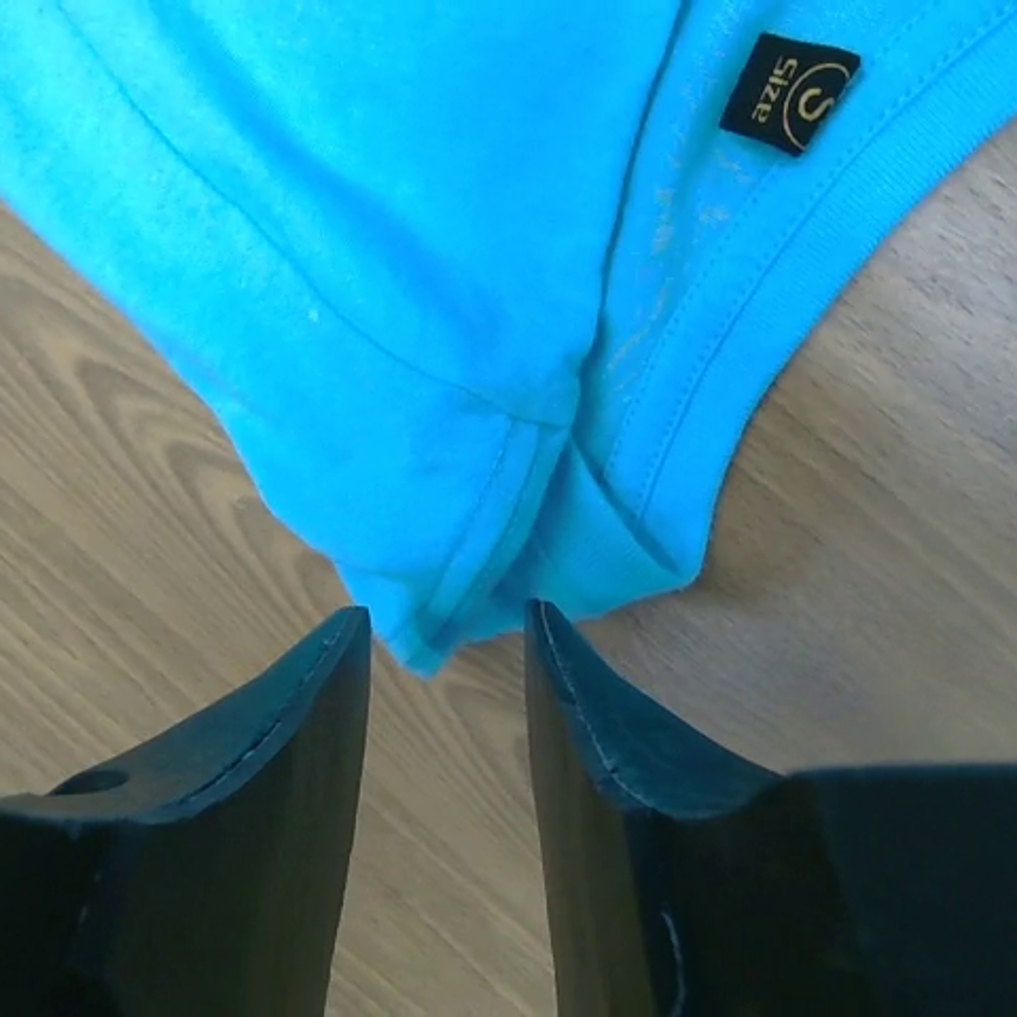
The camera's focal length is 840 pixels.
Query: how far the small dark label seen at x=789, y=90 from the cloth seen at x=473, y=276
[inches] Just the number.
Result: 2
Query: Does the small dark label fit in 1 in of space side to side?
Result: Yep.
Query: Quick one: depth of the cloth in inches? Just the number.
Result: 6
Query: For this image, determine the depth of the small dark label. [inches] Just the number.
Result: 5
